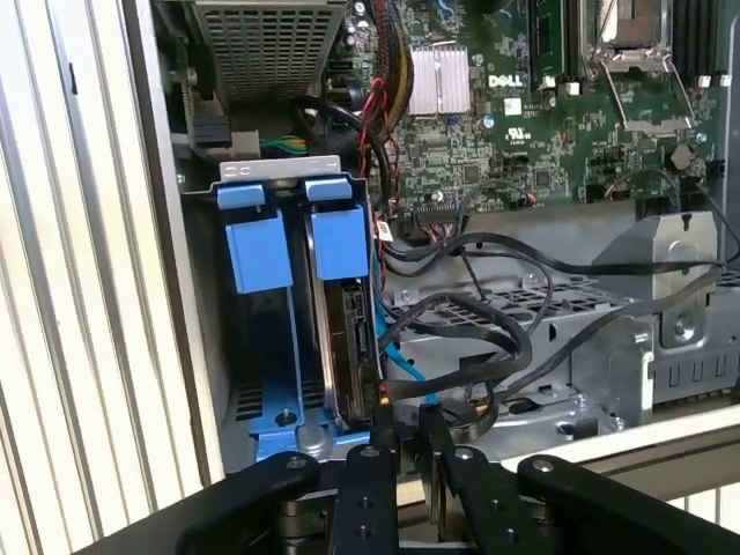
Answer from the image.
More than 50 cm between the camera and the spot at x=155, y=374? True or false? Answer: false
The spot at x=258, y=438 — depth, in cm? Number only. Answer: 19.6
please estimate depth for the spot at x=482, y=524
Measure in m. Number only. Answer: 0.077
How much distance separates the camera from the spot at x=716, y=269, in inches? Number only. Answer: 10.2
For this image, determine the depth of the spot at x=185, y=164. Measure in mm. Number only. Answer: 169
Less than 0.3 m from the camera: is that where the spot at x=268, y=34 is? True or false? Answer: true
